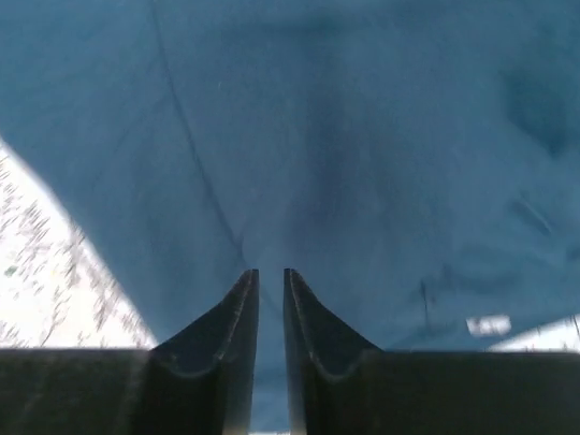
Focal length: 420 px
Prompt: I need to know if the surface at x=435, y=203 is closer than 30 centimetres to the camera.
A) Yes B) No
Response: A

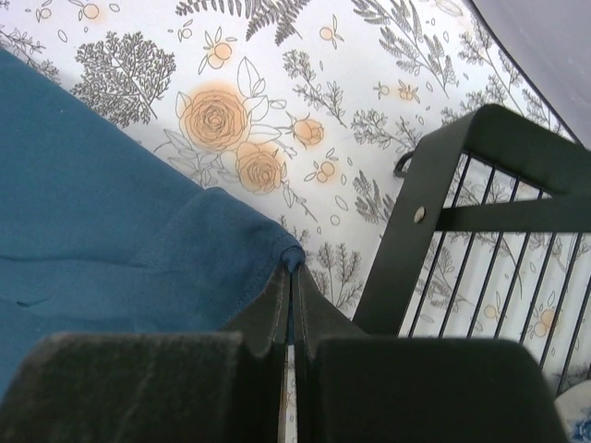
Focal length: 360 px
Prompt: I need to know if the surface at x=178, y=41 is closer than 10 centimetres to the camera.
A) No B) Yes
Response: A

